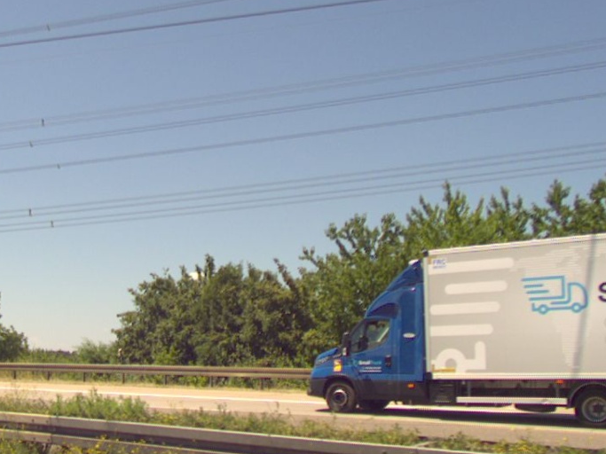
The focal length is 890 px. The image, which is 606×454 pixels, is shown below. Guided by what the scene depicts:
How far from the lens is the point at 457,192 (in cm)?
3514

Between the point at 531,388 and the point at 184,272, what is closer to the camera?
the point at 531,388

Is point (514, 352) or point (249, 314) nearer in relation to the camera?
point (514, 352)

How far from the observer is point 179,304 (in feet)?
116

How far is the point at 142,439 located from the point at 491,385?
11.4m

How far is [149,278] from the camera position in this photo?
3827 cm

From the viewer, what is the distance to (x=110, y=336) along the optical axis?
3695cm

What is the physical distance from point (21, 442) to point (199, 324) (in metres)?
25.8

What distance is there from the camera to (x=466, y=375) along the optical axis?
18.8 metres

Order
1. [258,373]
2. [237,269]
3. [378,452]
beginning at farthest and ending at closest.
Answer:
[237,269], [258,373], [378,452]

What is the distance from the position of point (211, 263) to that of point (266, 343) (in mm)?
4439

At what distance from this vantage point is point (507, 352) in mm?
18275

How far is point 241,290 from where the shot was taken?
113ft

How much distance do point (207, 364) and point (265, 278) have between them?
167 inches

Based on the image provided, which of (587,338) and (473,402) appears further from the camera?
(473,402)

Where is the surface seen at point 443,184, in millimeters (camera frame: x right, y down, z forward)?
(4953, -1434, 35286)

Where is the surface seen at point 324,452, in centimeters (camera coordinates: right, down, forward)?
(17, 182, 741)

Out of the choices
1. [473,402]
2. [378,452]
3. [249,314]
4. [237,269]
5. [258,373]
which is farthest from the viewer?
[237,269]

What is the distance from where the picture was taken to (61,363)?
37406mm

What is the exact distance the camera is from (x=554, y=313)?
1783cm

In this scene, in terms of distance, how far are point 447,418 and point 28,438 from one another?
11.9 meters

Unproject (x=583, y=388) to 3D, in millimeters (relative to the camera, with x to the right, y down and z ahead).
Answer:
(5164, 3040, 18234)

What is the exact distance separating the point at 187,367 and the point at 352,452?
27.6 metres
